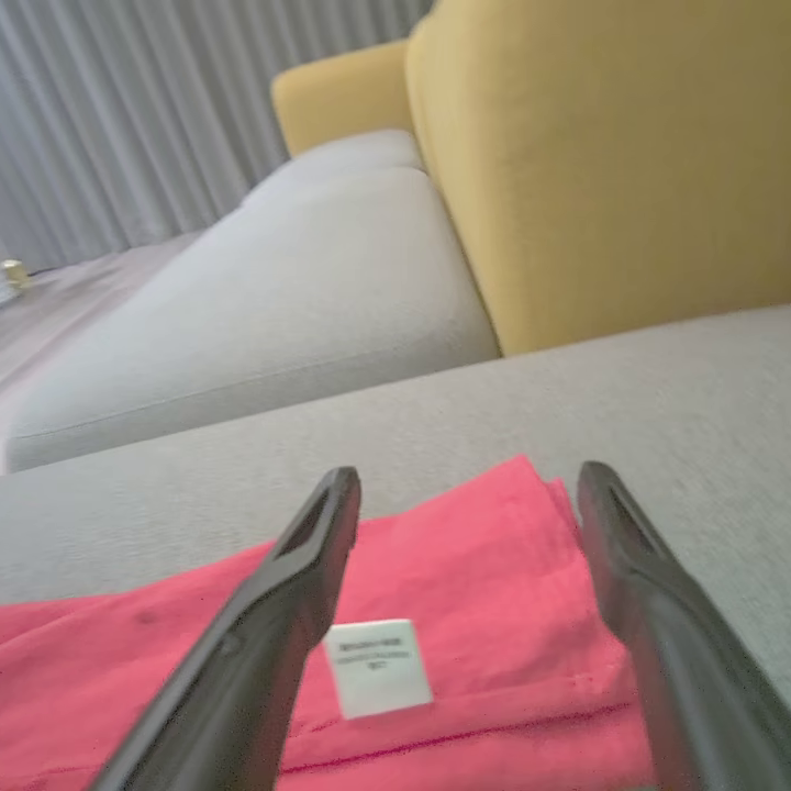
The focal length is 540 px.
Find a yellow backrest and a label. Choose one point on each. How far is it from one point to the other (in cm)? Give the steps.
Yellow backrest: at (630, 122), depth ~ 40.1 cm
Label: at (370, 649), depth ~ 15.0 cm
Gap in the image plane ~ 33.3 cm
Depth gap = 40.1 - 15.0 = 25.1 cm
Distance = sqrt(gap in the image plane**2 + depth gap**2) = sqrt(33.3**2 + 25.1**2) = 41.7 cm
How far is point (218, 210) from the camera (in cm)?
340.0
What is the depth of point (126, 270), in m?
2.881
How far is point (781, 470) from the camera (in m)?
0.240
